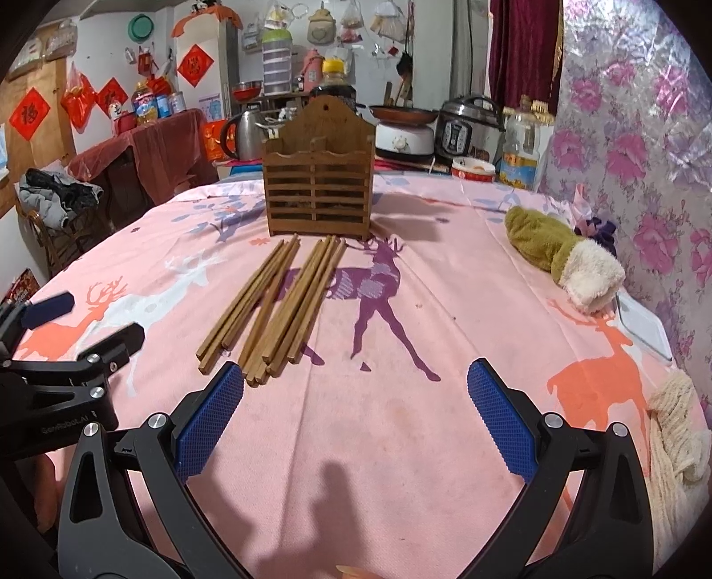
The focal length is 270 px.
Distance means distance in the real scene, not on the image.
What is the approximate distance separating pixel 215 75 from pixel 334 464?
2.68 metres

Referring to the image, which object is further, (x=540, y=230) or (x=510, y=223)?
(x=510, y=223)

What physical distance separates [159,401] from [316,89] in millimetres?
436

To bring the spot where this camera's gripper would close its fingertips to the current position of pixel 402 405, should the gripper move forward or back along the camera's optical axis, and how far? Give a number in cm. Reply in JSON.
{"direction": "forward", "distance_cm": 3.5}

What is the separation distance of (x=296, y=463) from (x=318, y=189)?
0.30m

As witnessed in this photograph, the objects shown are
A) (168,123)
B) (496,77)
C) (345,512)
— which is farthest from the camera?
(168,123)

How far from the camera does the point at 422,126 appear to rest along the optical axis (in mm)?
798

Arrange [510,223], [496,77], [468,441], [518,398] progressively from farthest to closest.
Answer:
1. [496,77]
2. [510,223]
3. [468,441]
4. [518,398]

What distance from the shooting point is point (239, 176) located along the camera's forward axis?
0.81 metres

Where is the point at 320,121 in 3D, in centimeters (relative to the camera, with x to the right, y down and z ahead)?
(-5.0, -23.0, 33.6)

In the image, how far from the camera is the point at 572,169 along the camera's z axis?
18.55 inches

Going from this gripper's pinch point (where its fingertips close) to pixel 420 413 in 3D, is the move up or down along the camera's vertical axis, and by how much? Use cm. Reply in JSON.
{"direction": "down", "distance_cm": 4.6}

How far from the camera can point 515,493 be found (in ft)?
0.34

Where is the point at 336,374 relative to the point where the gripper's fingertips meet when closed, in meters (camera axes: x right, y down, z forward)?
(-0.015, 0.026, 0.056)

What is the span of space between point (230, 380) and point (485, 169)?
75.4 centimetres

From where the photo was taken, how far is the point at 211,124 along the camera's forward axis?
165.2 centimetres

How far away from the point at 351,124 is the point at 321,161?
0.270ft

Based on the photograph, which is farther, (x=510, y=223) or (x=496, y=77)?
(x=496, y=77)

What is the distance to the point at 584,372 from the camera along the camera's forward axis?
0.548 feet

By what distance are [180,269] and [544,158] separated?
2.760 ft

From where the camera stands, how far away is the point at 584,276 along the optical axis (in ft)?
0.76

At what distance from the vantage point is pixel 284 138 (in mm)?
350

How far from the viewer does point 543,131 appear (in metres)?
0.53

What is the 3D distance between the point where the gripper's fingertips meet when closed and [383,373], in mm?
65

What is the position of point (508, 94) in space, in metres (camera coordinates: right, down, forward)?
(0.574, -0.718, 0.729)

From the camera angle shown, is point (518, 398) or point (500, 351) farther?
point (500, 351)

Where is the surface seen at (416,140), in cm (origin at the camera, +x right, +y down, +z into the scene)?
(20.2, -48.0, 81.1)
